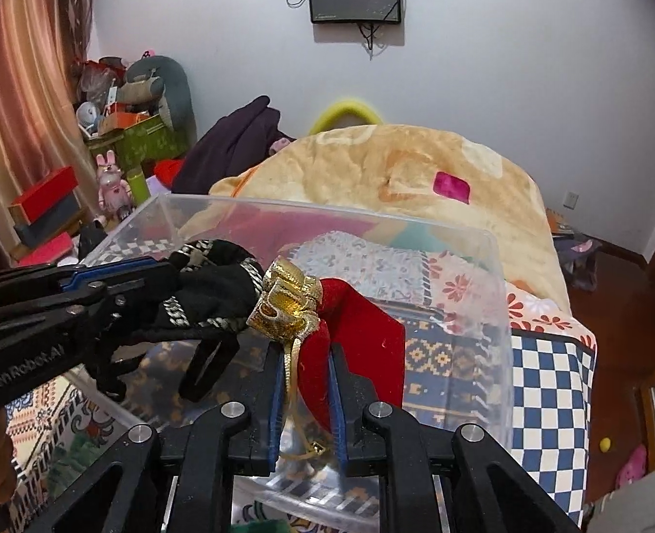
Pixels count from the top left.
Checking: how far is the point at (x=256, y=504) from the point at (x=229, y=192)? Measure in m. 0.641 m
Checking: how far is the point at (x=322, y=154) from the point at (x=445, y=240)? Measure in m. 0.586 m
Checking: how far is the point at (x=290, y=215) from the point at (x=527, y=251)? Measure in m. 0.495 m
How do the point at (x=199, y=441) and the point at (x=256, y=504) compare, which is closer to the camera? the point at (x=199, y=441)
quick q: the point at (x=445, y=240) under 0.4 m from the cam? yes
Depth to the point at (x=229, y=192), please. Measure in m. 0.655 m
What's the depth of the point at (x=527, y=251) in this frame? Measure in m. 0.482 m
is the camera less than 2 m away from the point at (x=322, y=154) yes
